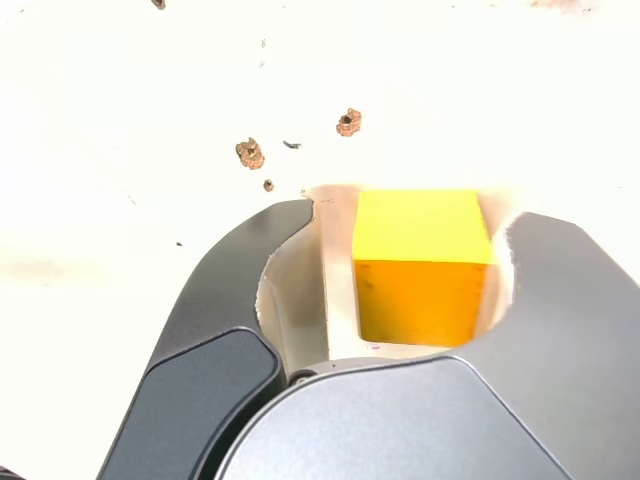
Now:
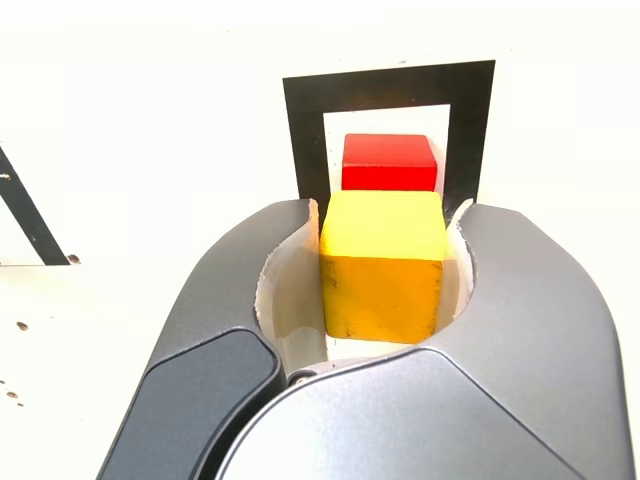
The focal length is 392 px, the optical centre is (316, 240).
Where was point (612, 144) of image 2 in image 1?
out of view
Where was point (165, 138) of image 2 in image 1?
out of view
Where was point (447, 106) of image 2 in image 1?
out of view
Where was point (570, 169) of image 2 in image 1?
out of view
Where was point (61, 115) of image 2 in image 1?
out of view
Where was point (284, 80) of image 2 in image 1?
out of view
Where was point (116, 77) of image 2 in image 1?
out of view
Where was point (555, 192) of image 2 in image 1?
out of view
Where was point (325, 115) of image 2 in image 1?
out of view
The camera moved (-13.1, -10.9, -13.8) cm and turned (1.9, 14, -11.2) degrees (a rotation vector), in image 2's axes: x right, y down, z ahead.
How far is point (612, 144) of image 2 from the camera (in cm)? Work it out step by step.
Same point in image 1: out of view, so can't triangulate
Estimated depth ≈ 18.7 cm
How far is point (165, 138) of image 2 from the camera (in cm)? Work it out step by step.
Same point in image 1: out of view, so can't triangulate
Estimated depth ≈ 21.0 cm
